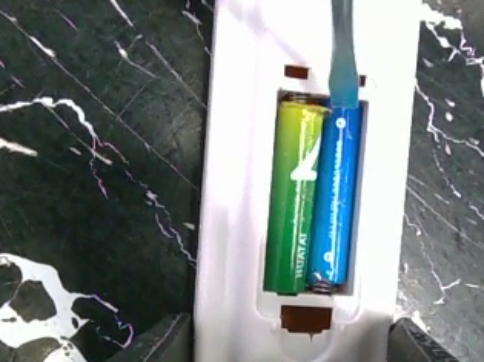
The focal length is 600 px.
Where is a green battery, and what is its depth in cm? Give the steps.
Pixel: (298, 118)
Opposite edges: (283, 293), (303, 97)
Size in pixels = sqrt((303 - 283)**2 + (293 - 97)**2) = 197 px
True size ~ 4.6 cm
Depth = focal length * true size / size in pixels = 600 * 4.6 / 197 = 14.0 cm
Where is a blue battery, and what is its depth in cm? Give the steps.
Pixel: (329, 258)
Opposite edges: (326, 290), (343, 108)
Size in pixels = sqrt((343 - 326)**2 + (290 - 108)**2) = 183 px
True size ~ 4.2 cm
Depth = focal length * true size / size in pixels = 600 * 4.2 / 183 = 13.8 cm
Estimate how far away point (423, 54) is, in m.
0.161
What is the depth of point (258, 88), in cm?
13.4
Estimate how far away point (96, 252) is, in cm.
14.7
